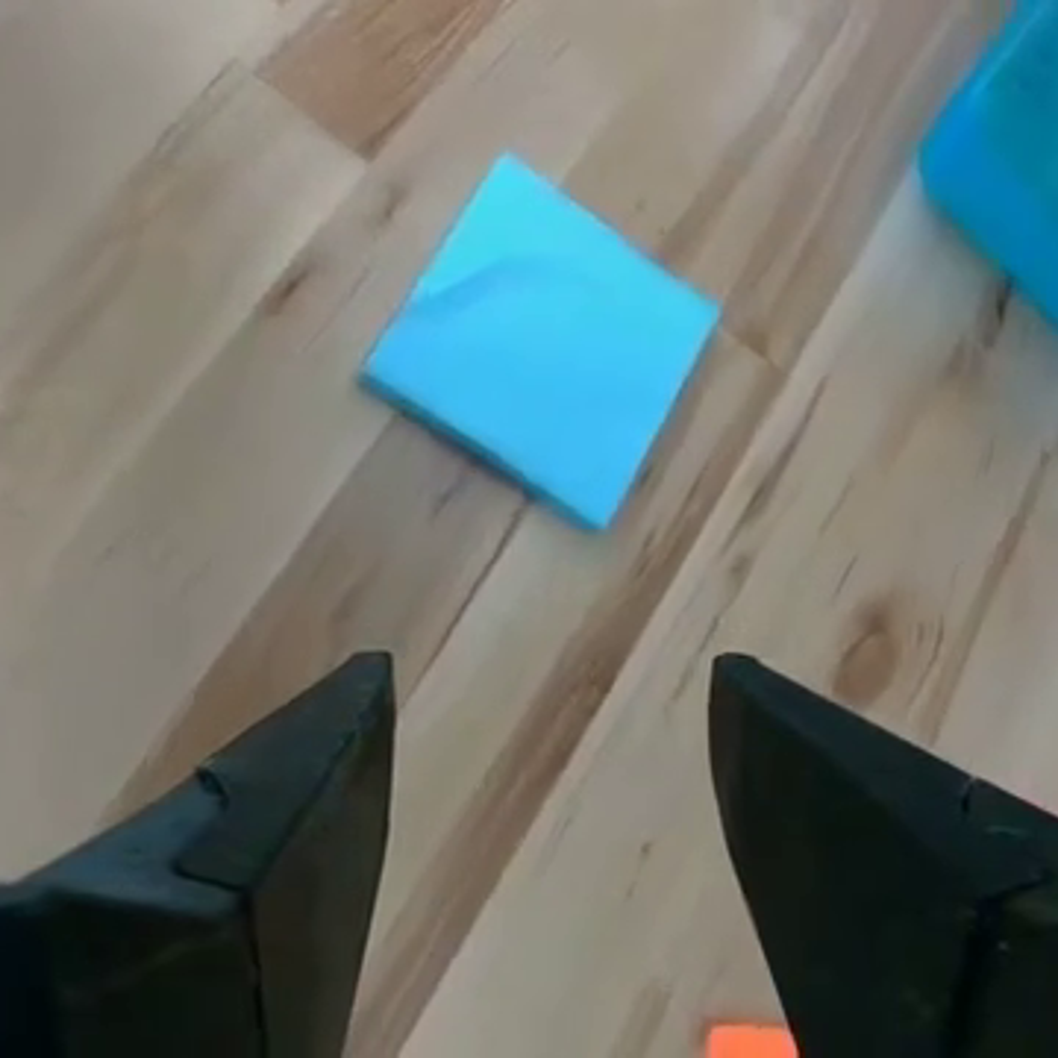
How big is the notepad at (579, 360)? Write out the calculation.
True size ≈ 7.6 cm
Endpoints: (431, 265), (666, 415)
Size in pixels = √((666 − 431)² + (415 − 265)²) = 279 px
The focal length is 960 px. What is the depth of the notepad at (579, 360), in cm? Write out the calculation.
Depth = focal length × true size ÷ size in pixels = 960 × 7.6 ÷ 279 = 26.2 cm
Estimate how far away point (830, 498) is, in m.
0.287
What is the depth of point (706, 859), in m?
0.259
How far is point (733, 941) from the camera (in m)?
0.258
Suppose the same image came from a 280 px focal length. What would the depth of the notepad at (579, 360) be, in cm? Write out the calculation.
Depth = focal length × true size ÷ size in pixels = 280 × 7.6 ÷ 279 = 7.6 cm
